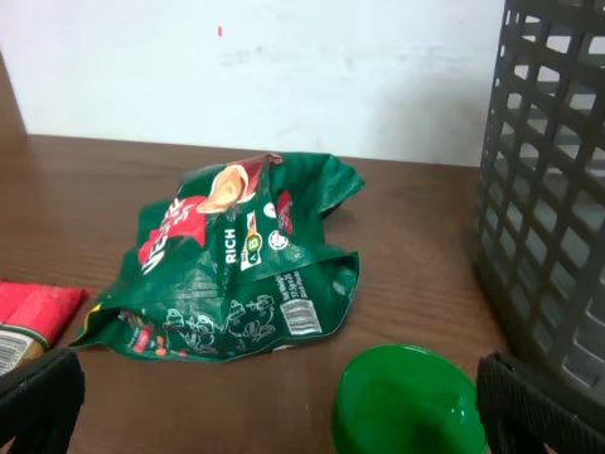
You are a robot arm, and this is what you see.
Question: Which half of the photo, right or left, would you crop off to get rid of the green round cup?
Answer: right

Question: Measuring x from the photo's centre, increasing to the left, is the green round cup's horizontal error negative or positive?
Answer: negative

